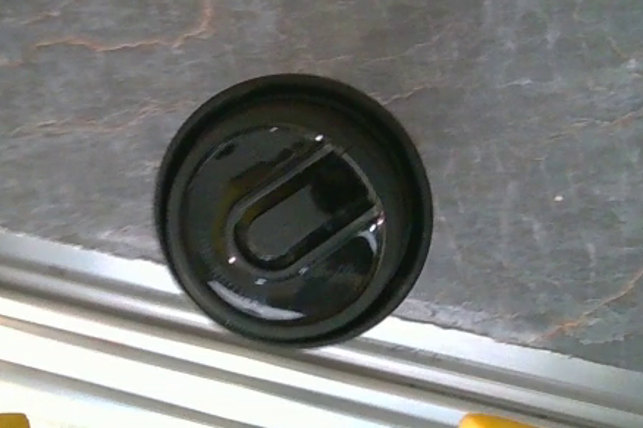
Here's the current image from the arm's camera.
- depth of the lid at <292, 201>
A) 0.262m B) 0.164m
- B) 0.164m
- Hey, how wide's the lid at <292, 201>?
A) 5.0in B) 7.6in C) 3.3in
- C) 3.3in
